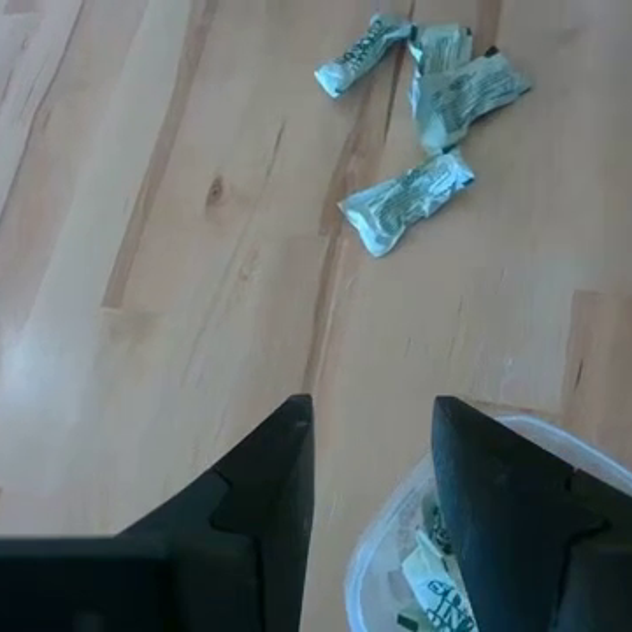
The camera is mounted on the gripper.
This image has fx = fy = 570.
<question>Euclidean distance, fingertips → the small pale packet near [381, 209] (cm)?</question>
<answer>15.2</answer>
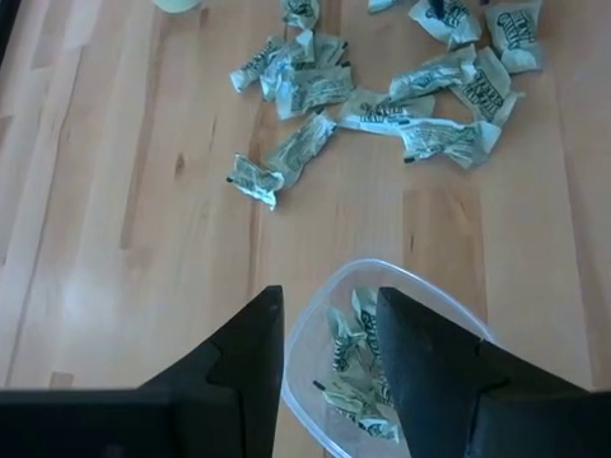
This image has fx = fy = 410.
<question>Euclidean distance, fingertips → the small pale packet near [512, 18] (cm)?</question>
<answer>23.6</answer>
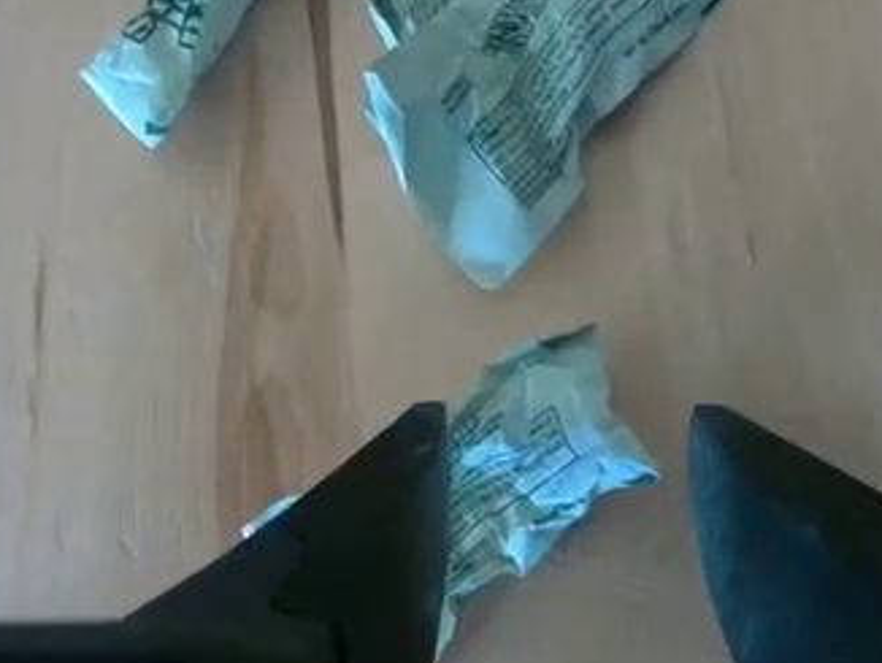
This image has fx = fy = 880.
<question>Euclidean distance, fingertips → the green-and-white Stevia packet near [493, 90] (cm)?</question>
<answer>4.9</answer>
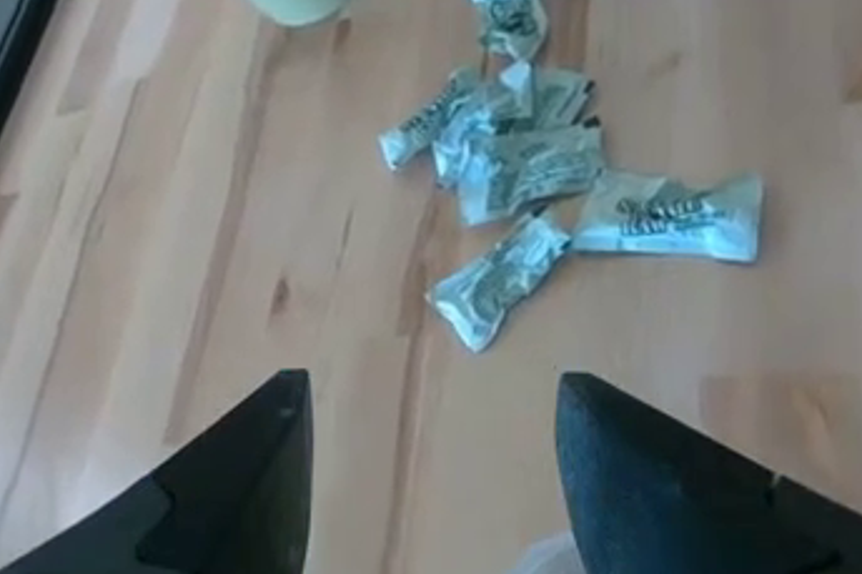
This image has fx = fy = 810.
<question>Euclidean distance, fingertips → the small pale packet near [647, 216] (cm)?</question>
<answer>18.8</answer>
